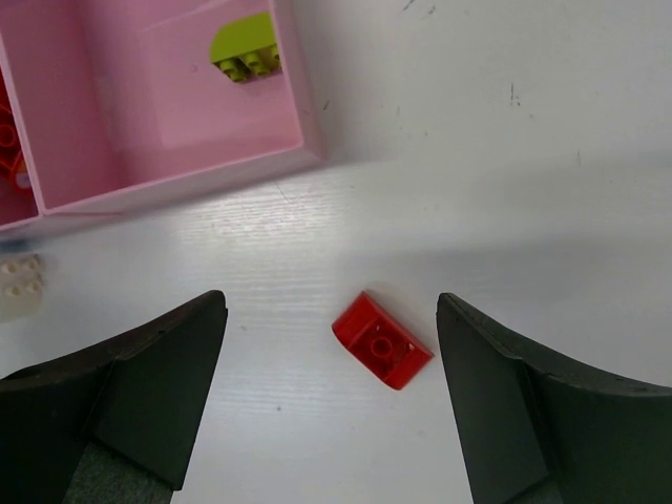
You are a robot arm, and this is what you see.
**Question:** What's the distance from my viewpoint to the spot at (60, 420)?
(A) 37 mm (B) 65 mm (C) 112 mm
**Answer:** B

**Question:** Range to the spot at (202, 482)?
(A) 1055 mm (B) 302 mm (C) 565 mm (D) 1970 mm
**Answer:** B

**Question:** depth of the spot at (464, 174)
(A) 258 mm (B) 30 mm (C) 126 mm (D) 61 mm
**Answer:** A

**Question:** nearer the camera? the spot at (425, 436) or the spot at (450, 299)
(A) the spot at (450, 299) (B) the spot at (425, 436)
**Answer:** A

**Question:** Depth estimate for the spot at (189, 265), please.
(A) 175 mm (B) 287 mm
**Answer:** B

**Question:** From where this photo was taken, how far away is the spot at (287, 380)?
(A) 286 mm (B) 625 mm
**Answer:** A

